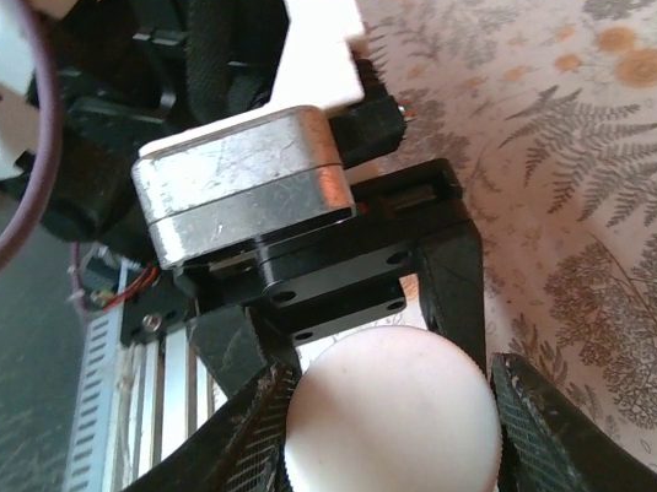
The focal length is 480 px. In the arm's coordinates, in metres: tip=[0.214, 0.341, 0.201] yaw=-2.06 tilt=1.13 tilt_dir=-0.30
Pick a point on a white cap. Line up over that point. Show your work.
White cap: at (393, 432)
Going straight down, the gripper lands at: (390, 382)
Error right in the image ≈ 0.004 m
Error up in the image ≈ -0.012 m
Image right, in the arm's axes = (cos(yaw), sin(yaw)) = (cos(-2.06), sin(-2.06)) = (-0.470, -0.883)
Image up, in the arm's axes = (-sin(yaw), cos(yaw)) = (0.883, -0.470)
Move = error right × image right + error up × image up = 0.004 × (-0.470, -0.883) + (-0.012) × (0.883, -0.470) = (-0.012, 0.002) m
Target = tip + move = (0.214, 0.341) + (-0.012, 0.002) = (0.202, 0.343) m
Distance to move = √((-0.012)² + 0.002²) = 0.012 m
Lined up already (within 0.02 m)? 0.012 < 0.02, so yes
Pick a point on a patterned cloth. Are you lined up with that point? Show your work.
Patterned cloth: at (583, 64)
Going straight down, the gripper lands at: (390, 382)
Error right in the image ≈ 0.098 m
Error up in the image ≈ 0.292 m
Image right, in the arm's axes = (cos(yaw), sin(yaw)) = (cos(-2.06), sin(-2.06)) = (-0.470, -0.883)
Image up, in the arm's axes = (-sin(yaw), cos(yaw)) = (0.883, -0.470)
Move = error right × image right + error up × image up = 0.098 × (-0.470, -0.883) + 0.292 × (0.883, -0.470) = (0.212, -0.224) m
Target = tip + move = (0.214, 0.341) + (0.212, -0.224) = (0.426, 0.117) m
Distance to move = √(0.212² + (-0.224)²) = 0.308 m
Lined up (within 0.02 m)? 0.308 ≥ 0.02, so no
